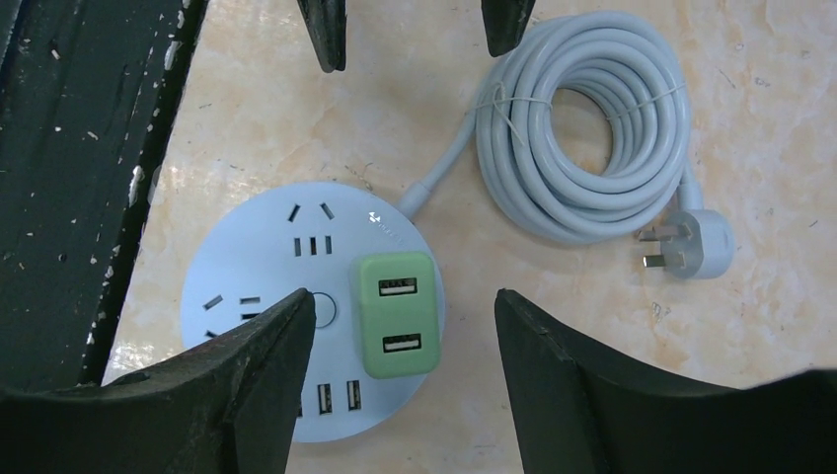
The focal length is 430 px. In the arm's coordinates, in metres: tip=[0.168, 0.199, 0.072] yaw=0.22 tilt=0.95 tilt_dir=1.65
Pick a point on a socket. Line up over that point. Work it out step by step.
Socket: pixel (286, 242)
Going straight down, the gripper lands at: (407, 298)
Gap right in the image: about -0.044 m
Gap up in the image: about 0.021 m
Image right, in the arm's axes = (cos(yaw), sin(yaw)) = (cos(0.22), sin(0.22)) = (0.976, 0.218)
Image up, in the arm's axes = (-sin(yaw), cos(yaw)) = (-0.218, 0.976)
Move = gap right * image right + gap up * image up = -0.044 * (0.976, 0.218) + 0.021 * (-0.218, 0.976) = (-0.048, 0.011) m
New position = tip + move = (0.168, 0.199) + (-0.048, 0.011) = (0.120, 0.210) m
Distance to move = sqrt((-0.048)^2 + 0.011^2) = 0.049 m
Lined up before the move (within 0.02 m)? 0.049 >= 0.02, so no
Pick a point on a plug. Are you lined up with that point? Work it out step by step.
Plug: pixel (696, 237)
Going straight down, the gripper lands at: (407, 298)
Gap right in the image: about 0.148 m
Gap up in the image: about 0.026 m
Image right, in the arm's axes = (cos(yaw), sin(yaw)) = (cos(0.22), sin(0.22)) = (0.976, 0.218)
Image up, in the arm's axes = (-sin(yaw), cos(yaw)) = (-0.218, 0.976)
Move = gap right * image right + gap up * image up = 0.148 * (0.976, 0.218) + 0.026 * (-0.218, 0.976) = (0.139, 0.058) m
New position = tip + move = (0.168, 0.199) + (0.139, 0.058) = (0.307, 0.257) m
Distance to move = sqrt(0.139^2 + 0.058^2) = 0.151 m
Lined up (within 0.02 m)? 0.151 >= 0.02, so no
